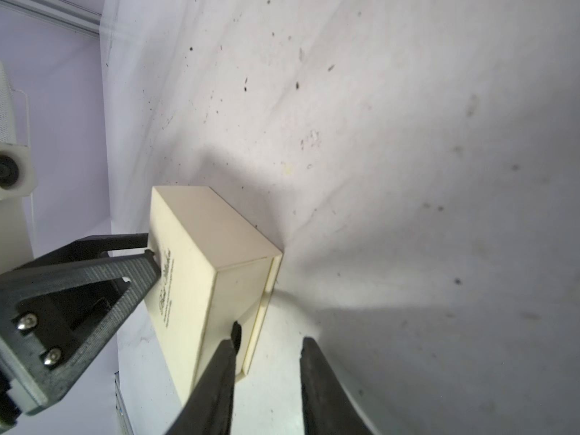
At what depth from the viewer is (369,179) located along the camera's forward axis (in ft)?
0.272

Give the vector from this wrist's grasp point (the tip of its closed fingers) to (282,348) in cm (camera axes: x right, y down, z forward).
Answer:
(0.6, 1.0, 2.4)

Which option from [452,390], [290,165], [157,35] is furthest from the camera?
[157,35]

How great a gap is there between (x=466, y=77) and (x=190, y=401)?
10.5 cm

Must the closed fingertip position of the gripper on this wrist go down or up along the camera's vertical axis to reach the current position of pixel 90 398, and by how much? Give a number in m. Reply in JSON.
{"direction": "down", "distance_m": 0.325}

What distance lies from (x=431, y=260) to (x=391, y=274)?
0.49 inches

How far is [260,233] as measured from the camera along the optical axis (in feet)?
0.406

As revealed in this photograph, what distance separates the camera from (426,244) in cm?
7.4

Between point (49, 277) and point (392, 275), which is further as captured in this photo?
point (49, 277)

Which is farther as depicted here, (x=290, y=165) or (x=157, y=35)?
(x=157, y=35)

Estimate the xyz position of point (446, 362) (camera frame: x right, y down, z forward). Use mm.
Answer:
(43, 37, 72)

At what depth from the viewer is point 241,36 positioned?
125mm

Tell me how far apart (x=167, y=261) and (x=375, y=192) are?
107mm

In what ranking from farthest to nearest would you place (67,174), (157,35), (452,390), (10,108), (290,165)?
(67,174)
(10,108)
(157,35)
(290,165)
(452,390)

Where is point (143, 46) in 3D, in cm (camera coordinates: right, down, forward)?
(-16.3, -17.8, 25.4)

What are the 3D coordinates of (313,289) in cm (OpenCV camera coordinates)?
(0.9, 2.8, 10.4)

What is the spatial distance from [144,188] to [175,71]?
14.9cm

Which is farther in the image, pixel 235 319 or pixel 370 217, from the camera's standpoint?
pixel 235 319

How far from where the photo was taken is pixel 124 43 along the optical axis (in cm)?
33.0

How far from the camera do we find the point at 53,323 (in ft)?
0.391

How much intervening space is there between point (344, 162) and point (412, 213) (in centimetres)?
2.7

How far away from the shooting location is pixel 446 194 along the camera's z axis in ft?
0.227

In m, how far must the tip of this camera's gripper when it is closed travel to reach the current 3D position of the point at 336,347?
0.027

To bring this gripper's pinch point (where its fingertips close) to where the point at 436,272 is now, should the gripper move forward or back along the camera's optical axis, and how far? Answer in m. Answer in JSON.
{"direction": "back", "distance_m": 0.023}

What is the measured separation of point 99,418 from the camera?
518 millimetres

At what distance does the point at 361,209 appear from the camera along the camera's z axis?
86 mm

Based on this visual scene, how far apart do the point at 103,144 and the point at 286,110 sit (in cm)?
59.8
